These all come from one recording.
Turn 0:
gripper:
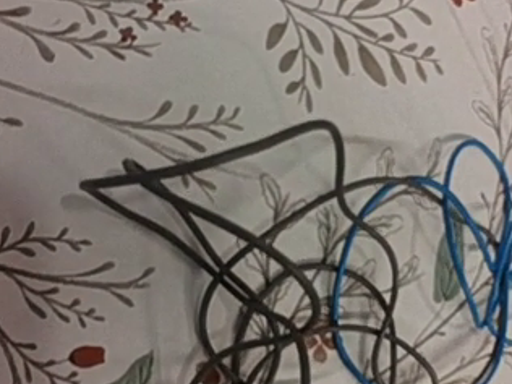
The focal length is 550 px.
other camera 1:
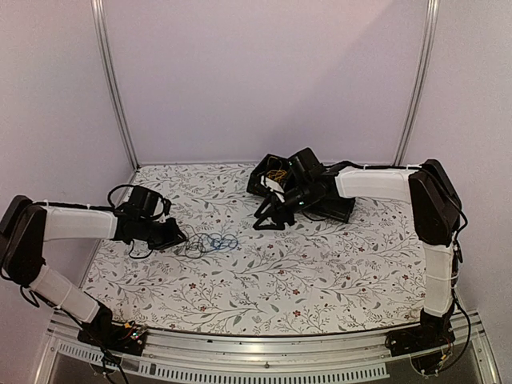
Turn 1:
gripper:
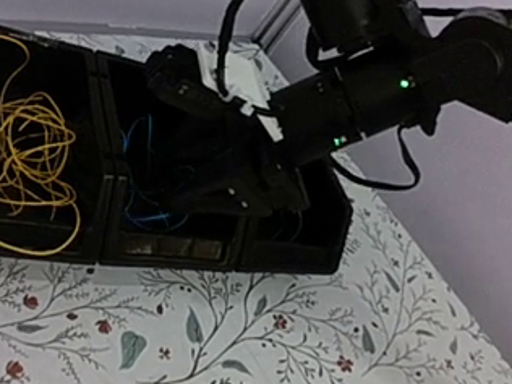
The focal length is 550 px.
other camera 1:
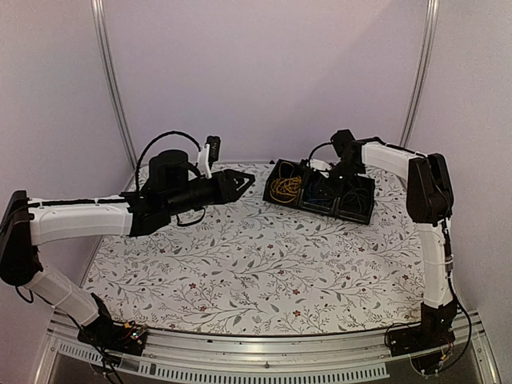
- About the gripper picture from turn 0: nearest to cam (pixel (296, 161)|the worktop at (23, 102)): worktop at (23, 102)
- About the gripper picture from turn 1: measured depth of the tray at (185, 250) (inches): 16.8
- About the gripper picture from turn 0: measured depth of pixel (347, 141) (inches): 5.9
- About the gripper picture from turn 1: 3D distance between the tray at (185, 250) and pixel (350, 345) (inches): 7.8
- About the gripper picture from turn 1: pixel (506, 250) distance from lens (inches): 27.3
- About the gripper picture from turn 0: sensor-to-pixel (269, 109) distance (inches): 5.6
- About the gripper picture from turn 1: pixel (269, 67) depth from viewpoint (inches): 31.5
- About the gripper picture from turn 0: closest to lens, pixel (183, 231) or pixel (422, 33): pixel (183, 231)
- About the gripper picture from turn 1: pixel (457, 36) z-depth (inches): 12.2
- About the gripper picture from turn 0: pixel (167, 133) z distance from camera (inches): 5.2
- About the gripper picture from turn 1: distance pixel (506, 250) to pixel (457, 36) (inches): 18.7
